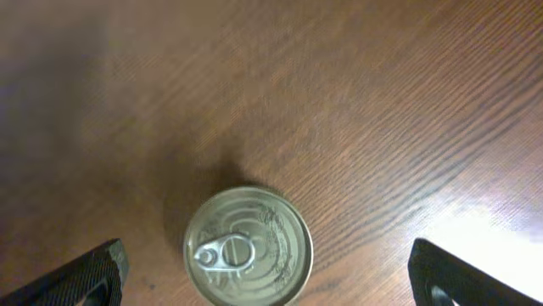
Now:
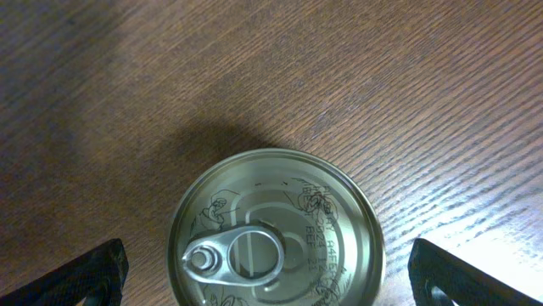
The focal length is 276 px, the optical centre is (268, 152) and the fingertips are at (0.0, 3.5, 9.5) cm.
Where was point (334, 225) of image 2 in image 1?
[282, 229]
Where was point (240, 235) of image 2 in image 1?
[227, 240]
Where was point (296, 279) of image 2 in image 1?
[263, 264]
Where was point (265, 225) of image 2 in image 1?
[241, 233]
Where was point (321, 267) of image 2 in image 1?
[277, 255]
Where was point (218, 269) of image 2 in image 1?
[216, 262]
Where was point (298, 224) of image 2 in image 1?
[261, 230]
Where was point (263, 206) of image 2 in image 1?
[239, 221]
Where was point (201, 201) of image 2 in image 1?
[203, 222]
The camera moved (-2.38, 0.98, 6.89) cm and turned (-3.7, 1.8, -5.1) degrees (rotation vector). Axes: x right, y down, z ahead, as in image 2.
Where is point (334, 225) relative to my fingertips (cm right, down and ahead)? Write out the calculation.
In image 1: (282, 229)
Lens distortion: small
Without the rotation = (282, 229) rotated by (3.7, -1.8, 5.1) degrees = (267, 211)
Shift in x = 267 - 334 = -67 px
Pixels from centre = 267 - 268 = -1 px
Depth = (focal length * move right - pixels from centre * move ahead) / shift = (276 * (-2.38) - (-1) * 6.89) / (-67) = (-656.88 - (-6.89)) / (-67) = -649.99 / (-67) = 9.7 cm
Right of the camera = (x - centre x) * depth / focal length = (334 - 268) * 9.7 / 276 = 2.3 cm
Down from the camera = (y - centre y) * depth / focal length = (225 - 152) * 9.7 / 276 = 2.6 cm
Offset = (right, down, depth) - fingertips = (2.3, 2.6, 9.7) - (0.0, 3.5, 9.5) = (2.3, -0.9, 0.2) cm
Would the fingertips close on that exact spot? maybe
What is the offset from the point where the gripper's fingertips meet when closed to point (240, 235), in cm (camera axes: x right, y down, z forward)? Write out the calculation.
In image 1: (227, 240)
Lens distortion: small
Without the rotation = (227, 240) rotated by (3.7, -1.8, 5.1) degrees = (212, 217)
Shift in x = 212 - 240 = -28 px
Pixels from centre = 212 - 268 = -56 px
Depth = (focal length * move right - pixels from centre * move ahead) / shift = (276 * (-2.38) - (-56) * 6.89) / (-28) = (-656.88 - (-385.84)) / (-28) = -271.04 / (-28) = 9.7 cm
Right of the camera = (x - centre x) * depth / focal length = (240 - 268) * 9.7 / 276 = -1.0 cm
Down from the camera = (y - centre y) * depth / focal length = (235 - 152) * 9.7 / 276 = 2.9 cm
Offset = (right, down, depth) - fingertips = (-1.0, 2.9, 9.7) - (0.0, 3.5, 9.5) = (-1.0, -0.6, 0.2) cm
Would the fingertips close on that exact spot? yes
